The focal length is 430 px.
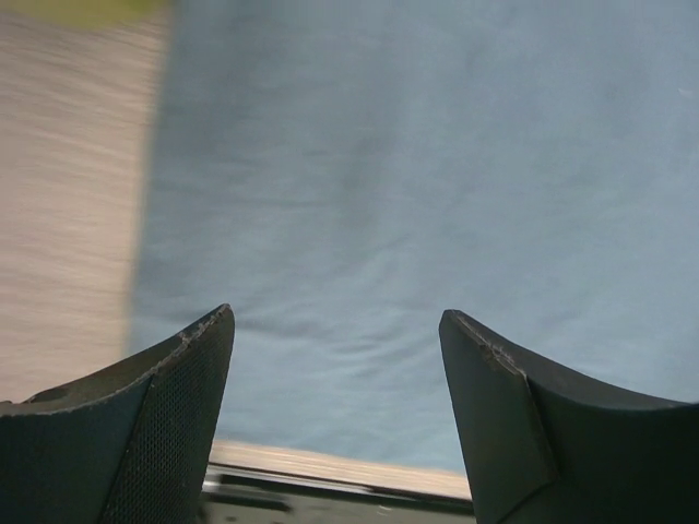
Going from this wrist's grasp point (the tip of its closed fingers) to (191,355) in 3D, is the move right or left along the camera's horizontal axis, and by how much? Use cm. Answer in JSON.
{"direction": "left", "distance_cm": 3.5}

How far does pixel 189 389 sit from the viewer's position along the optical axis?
104 millimetres

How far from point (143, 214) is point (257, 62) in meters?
0.13

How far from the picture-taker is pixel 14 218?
0.29 meters

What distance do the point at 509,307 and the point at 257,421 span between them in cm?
22.9

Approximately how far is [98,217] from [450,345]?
270 millimetres

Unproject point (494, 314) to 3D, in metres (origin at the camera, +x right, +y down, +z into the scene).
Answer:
(0.118, 0.041, 0.351)

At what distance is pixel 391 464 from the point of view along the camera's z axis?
1.250 feet

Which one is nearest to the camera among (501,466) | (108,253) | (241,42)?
(501,466)

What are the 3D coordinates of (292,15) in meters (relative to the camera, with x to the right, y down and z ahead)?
(-0.038, -0.162, 0.278)

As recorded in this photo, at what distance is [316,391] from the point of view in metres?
0.35

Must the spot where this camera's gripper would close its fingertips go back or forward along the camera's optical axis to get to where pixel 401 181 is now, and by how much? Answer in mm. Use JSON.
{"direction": "forward", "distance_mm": 165}

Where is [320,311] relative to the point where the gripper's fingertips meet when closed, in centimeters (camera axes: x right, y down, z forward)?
(-2.0, 1.9, 18.6)

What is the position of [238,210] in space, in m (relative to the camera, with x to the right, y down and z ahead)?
(-0.080, -0.039, 0.307)

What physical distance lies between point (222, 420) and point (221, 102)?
24.7 centimetres

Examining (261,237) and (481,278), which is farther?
(481,278)

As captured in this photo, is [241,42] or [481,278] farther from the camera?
[481,278]

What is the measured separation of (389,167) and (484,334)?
215 mm

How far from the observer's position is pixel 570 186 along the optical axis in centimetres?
32.8

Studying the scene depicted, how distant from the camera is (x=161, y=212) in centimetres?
30.2

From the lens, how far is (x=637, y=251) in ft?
1.14

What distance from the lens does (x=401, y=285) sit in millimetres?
336

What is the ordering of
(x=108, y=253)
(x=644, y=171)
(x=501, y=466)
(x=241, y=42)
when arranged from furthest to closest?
(x=644, y=171), (x=108, y=253), (x=241, y=42), (x=501, y=466)

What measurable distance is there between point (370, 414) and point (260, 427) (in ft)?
0.31

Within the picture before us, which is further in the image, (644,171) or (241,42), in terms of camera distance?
(644,171)

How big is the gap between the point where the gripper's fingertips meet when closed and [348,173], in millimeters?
180

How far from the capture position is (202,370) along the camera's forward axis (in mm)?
113
